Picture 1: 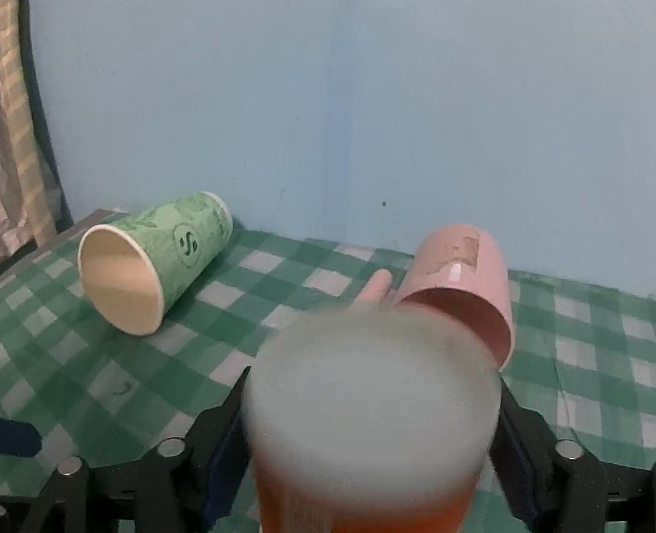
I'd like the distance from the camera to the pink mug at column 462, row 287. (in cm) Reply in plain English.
It's 17.5 centimetres away.
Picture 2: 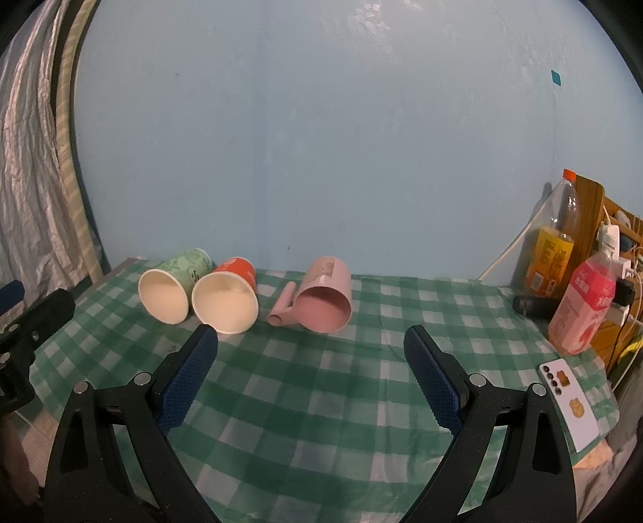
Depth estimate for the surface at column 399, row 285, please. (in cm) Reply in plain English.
I'd say 41.7 centimetres.
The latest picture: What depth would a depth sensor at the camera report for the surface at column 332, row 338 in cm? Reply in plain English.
Roughly 30.6 centimetres.
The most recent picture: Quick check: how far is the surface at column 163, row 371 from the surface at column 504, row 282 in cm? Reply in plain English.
Just about 56.2 centimetres.
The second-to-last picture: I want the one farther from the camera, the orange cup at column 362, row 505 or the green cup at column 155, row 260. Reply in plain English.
Looks like the green cup.
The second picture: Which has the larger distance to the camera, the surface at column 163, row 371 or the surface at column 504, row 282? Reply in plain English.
The surface at column 504, row 282.
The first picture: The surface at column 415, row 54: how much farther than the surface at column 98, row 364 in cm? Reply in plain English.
That's about 3.3 centimetres.
